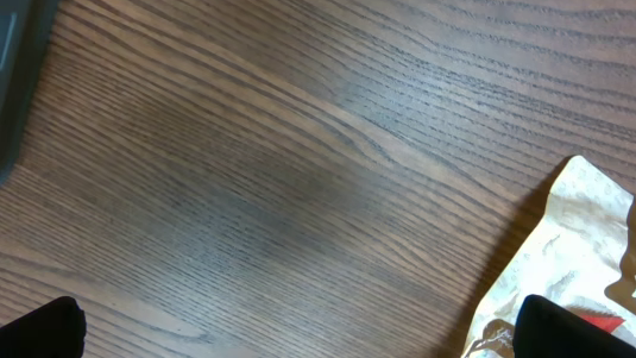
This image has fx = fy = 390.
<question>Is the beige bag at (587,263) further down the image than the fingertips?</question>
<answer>no</answer>
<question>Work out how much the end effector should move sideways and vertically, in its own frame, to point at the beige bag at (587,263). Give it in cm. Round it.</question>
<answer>15 centimetres right and 5 centimetres down</answer>
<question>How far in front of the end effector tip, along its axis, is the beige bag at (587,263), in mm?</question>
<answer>83 millimetres</answer>
